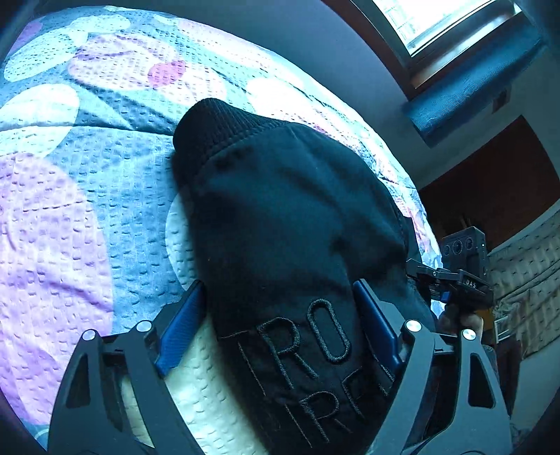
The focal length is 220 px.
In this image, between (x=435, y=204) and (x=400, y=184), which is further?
(x=435, y=204)

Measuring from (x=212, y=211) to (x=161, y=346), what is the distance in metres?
0.06

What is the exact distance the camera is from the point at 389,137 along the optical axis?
37.14 inches

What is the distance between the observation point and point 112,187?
0.298 ft

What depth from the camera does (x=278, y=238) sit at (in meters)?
0.09

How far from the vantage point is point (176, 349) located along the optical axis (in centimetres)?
7.1

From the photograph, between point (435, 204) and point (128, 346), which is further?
point (435, 204)

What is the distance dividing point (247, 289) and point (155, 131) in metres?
0.12

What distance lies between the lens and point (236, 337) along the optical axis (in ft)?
0.28

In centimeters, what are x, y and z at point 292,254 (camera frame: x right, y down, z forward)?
(0.6, 1.2, 9.0)

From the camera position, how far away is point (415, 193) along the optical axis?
543mm

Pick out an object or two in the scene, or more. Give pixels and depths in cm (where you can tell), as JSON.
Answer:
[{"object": "black garment", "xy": [294, 224], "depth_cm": 9.5}, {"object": "dark doorway", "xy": [490, 189]}, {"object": "patterned bedspread", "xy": [88, 182]}]

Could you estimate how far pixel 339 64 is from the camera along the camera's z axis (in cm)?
51.5

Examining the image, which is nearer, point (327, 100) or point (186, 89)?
point (186, 89)

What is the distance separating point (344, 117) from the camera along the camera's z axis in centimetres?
35.0

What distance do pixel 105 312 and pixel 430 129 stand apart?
3.657 ft

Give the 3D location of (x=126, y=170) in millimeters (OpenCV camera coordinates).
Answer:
(-88, -32, 100)

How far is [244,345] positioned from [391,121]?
3.552 ft
